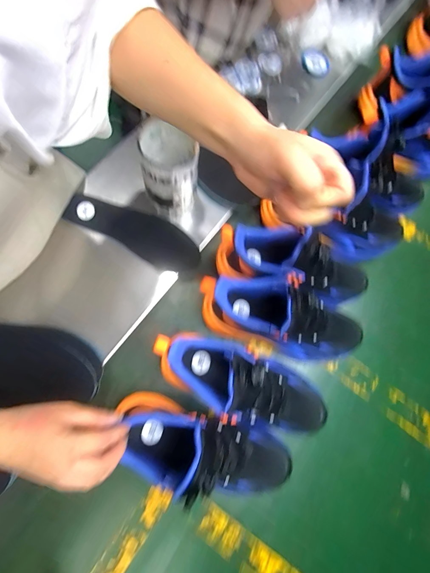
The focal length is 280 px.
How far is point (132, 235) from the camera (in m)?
0.458
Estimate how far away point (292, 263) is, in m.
0.375
